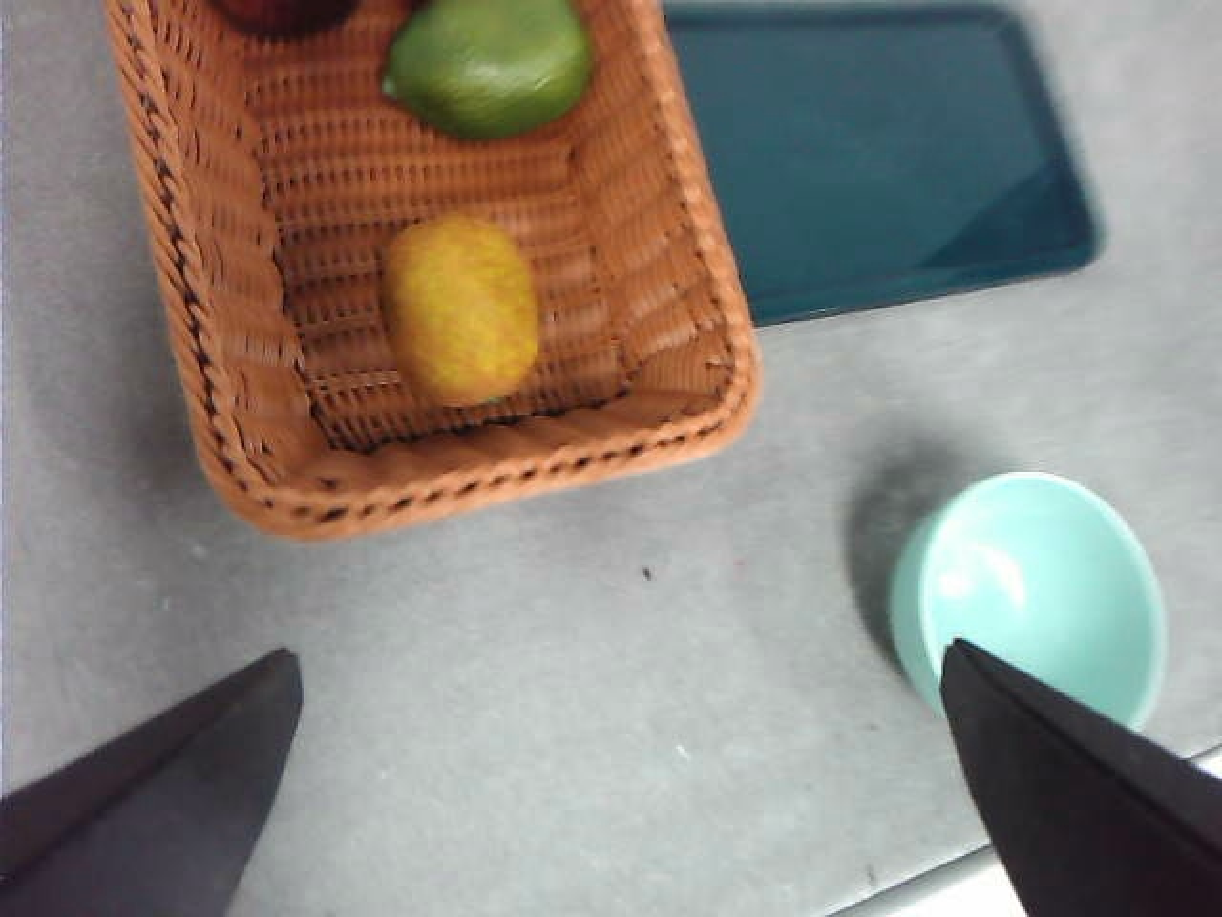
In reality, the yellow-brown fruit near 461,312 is 5 cm wide.
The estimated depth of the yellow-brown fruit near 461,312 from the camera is 31 cm.
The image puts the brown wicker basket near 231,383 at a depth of 27 cm.
